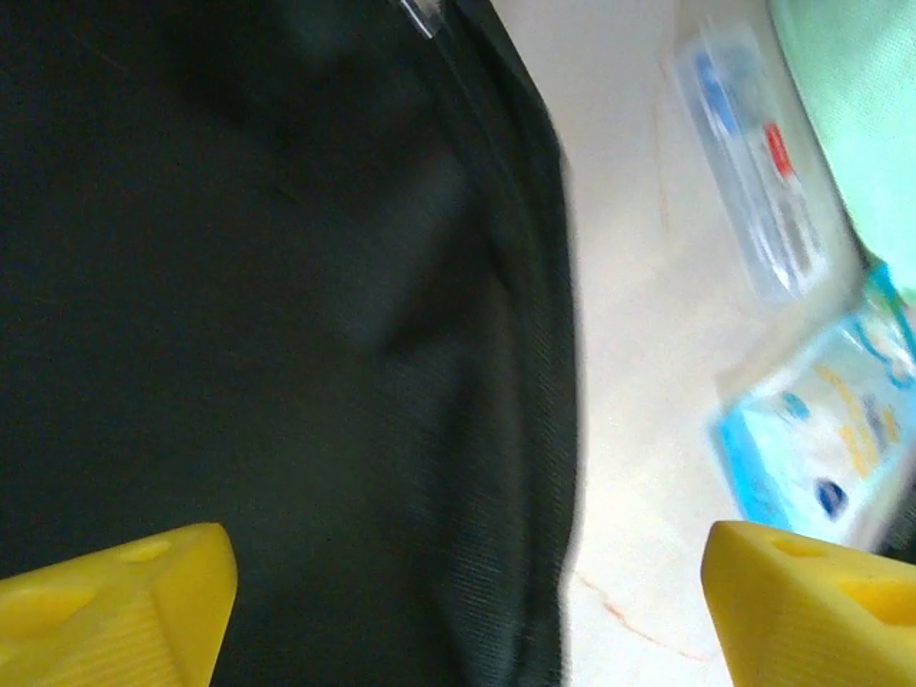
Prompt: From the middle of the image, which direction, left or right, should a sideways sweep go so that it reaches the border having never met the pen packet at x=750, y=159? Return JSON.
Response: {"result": "left"}

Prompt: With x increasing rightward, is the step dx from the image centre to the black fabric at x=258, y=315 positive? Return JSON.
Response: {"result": "no"}

